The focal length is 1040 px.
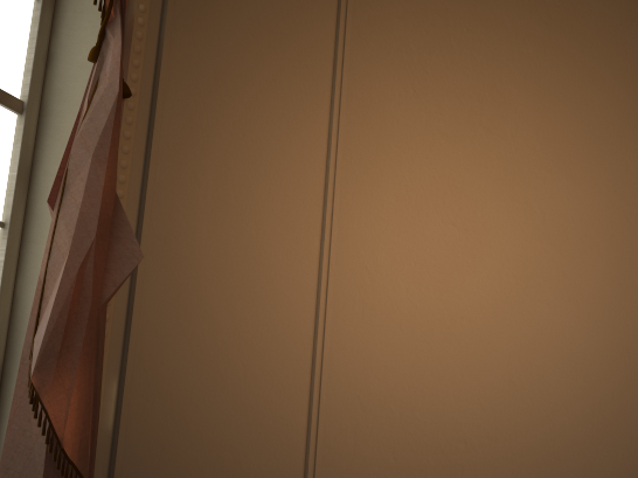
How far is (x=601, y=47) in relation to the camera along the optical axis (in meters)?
3.96

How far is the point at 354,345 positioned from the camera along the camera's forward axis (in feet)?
10.4

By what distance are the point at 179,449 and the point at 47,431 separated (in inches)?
18.6

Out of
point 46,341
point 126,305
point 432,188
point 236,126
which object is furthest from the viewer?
point 432,188

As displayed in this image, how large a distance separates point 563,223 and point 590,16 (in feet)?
2.84

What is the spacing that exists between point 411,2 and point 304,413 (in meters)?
1.47

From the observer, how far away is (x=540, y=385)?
354 cm

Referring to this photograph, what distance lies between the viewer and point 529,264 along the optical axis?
11.9 ft

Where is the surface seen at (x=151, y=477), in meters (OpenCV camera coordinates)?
(-0.41, 0.59, 2.62)

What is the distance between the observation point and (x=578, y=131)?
12.6 ft

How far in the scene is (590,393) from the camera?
3.62 m

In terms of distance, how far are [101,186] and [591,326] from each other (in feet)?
6.42

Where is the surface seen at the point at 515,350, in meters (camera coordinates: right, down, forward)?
(0.68, 0.38, 3.53)

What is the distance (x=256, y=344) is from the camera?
293cm

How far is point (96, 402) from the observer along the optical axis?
8.00ft

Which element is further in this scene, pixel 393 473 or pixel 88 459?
pixel 393 473

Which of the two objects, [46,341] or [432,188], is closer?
[46,341]

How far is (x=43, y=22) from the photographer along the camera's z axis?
2823 millimetres

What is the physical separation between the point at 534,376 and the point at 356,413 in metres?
0.75

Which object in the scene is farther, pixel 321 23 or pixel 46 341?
pixel 321 23

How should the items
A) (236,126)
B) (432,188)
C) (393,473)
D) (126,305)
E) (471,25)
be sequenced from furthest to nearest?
(471,25) → (432,188) → (393,473) → (236,126) → (126,305)

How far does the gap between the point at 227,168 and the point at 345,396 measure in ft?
2.53

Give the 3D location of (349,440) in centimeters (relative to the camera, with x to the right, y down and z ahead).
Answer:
(9, 60, 311)
